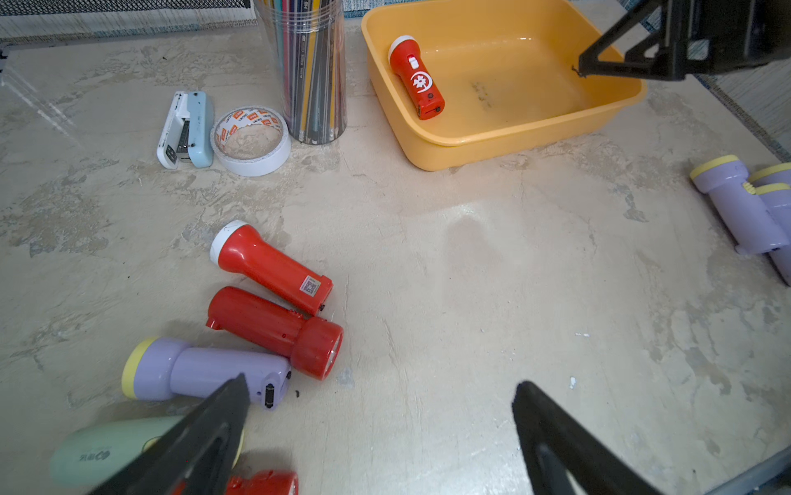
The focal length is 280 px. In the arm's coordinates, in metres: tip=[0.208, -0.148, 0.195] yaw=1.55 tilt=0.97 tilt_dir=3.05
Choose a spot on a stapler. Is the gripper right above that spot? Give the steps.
Stapler: at (185, 145)
Where the gripper would land: (366, 399)
Gap right in the image ≈ -0.220 m
Gap up in the image ≈ 0.249 m
Image right, in the arm's axes = (cos(yaw), sin(yaw)) = (cos(1.55), sin(1.55)) = (0.021, 1.000)
Image up, in the arm's axes = (-sin(yaw), cos(yaw)) = (-1.000, 0.021)
Move = gap right × image right + gap up × image up = -0.220 × (0.021, 1.000) + 0.249 × (-1.000, 0.021) = (-0.254, -0.215) m
Target = tip + move = (0.208, -0.148) + (-0.254, -0.215) = (-0.046, -0.363) m
Length of the move = √((-0.254)² + (-0.215)²) = 0.333 m
Lined up (within 0.02 m)? 0.333 ≥ 0.02, so no
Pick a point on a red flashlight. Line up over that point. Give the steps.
Red flashlight: at (240, 253)
Where the gripper would land: (366, 399)
Gap right in the image ≈ -0.122 m
Gap up in the image ≈ 0.114 m
Image right, in the arm's axes = (cos(yaw), sin(yaw)) = (cos(1.55), sin(1.55)) = (0.021, 1.000)
Image up, in the arm's axes = (-sin(yaw), cos(yaw)) = (-1.000, 0.021)
Move = gap right × image right + gap up × image up = -0.122 × (0.021, 1.000) + 0.114 × (-1.000, 0.021) = (-0.117, -0.120) m
Target = tip + move = (0.208, -0.148) + (-0.117, -0.120) = (0.091, -0.268) m
Length of the move = √((-0.117)² + (-0.120)²) = 0.168 m
Lined up before the move (within 0.02 m)? 0.168 ≥ 0.02, so no
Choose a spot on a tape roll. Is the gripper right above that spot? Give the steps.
Tape roll: at (248, 116)
Where the gripper would land: (366, 399)
Gap right in the image ≈ -0.163 m
Gap up in the image ≈ 0.311 m
Image right, in the arm's axes = (cos(yaw), sin(yaw)) = (cos(1.55), sin(1.55)) = (0.021, 1.000)
Image up, in the arm's axes = (-sin(yaw), cos(yaw)) = (-1.000, 0.021)
Move = gap right × image right + gap up × image up = -0.163 × (0.021, 1.000) + 0.311 × (-1.000, 0.021) = (-0.314, -0.156) m
Target = tip + move = (0.208, -0.148) + (-0.314, -0.156) = (-0.106, -0.304) m
Length of the move = √((-0.314)² + (-0.156)²) = 0.351 m
Lined up (within 0.02 m)? 0.351 ≥ 0.02, so no
